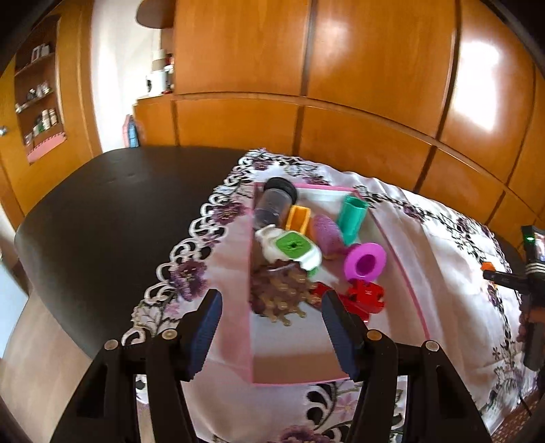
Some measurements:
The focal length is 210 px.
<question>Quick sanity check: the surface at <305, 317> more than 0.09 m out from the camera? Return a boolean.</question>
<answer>true</answer>
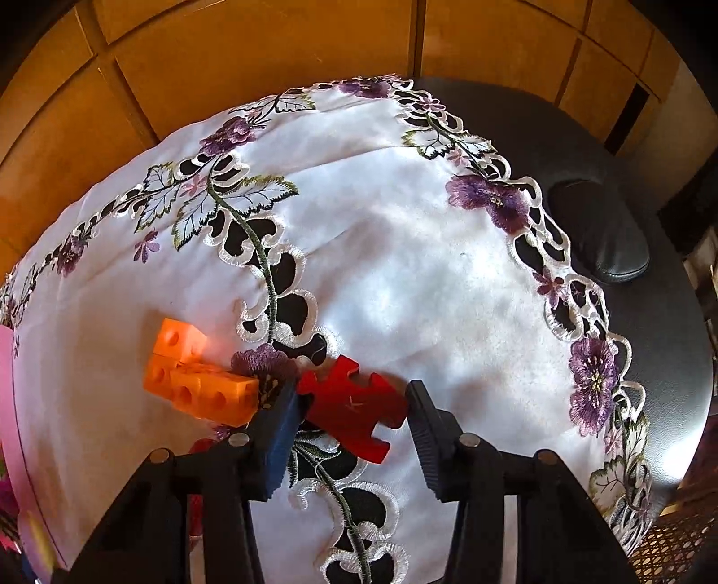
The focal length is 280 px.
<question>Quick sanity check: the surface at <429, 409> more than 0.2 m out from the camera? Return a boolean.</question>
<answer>false</answer>
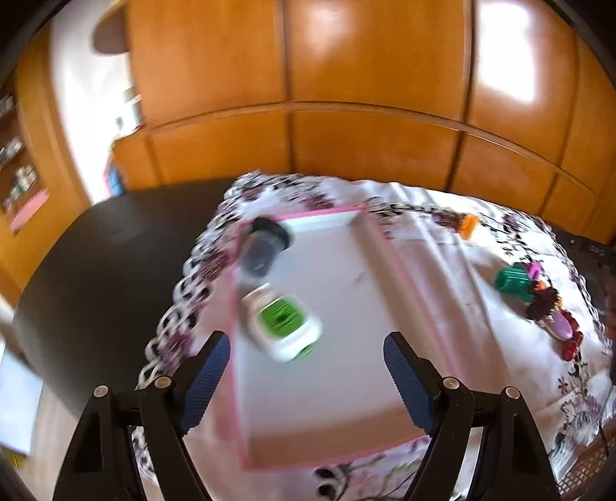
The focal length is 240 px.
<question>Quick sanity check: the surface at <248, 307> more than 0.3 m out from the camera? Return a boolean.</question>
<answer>false</answer>
